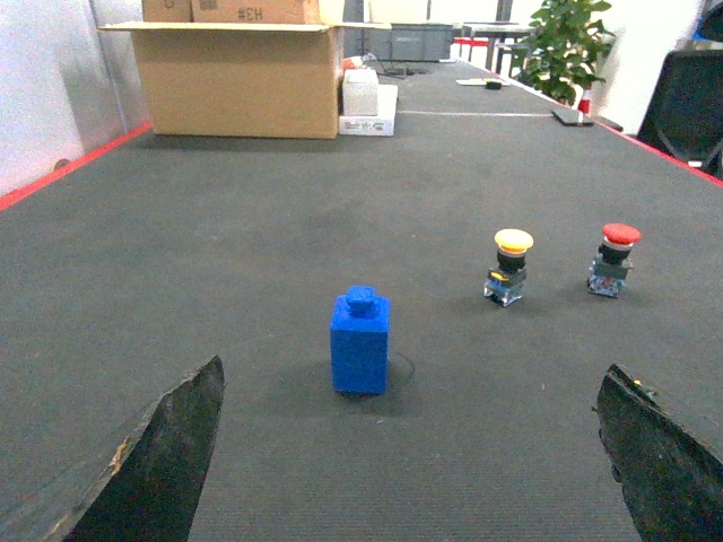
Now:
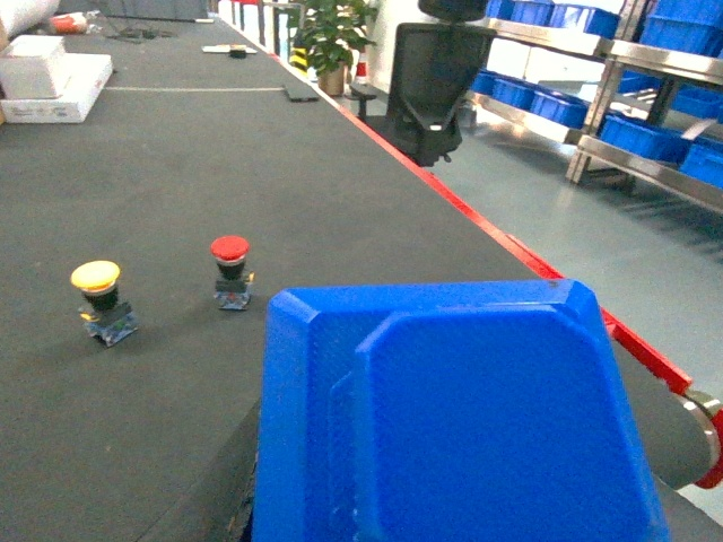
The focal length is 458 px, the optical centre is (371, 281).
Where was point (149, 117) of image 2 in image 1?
[443, 134]
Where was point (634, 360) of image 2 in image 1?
out of view
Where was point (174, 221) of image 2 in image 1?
[506, 216]
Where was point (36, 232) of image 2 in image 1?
[398, 213]
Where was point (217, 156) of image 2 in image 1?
[518, 167]
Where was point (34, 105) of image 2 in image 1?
[361, 121]
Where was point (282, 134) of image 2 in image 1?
[571, 153]
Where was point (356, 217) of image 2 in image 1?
[688, 231]
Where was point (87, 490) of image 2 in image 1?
[541, 415]
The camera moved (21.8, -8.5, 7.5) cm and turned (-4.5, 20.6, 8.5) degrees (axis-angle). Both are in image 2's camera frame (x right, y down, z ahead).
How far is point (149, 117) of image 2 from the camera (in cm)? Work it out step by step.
Same point in image 1: (443, 134)
Lens distortion: small
Without the rotation = (443, 134) rotated by (4.5, -20.6, -8.5) degrees = (250, 93)
Parallax in x = 250 − 149 = 101 px
Pixels from centre = 250 − 371 = -121 px
Depth = (focal length × move right − pixels from centre × move ahead) / parallax = (458 × 21.8 − (-121) × 7.5) / 101 = (9984.4 − (-907.5)) / 101 = 10891.9 / 101 = 107.8 cm
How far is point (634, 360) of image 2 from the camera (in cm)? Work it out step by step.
Same point in image 1: out of view, so can't triangulate
Estimated depth ≈ 50.4 cm
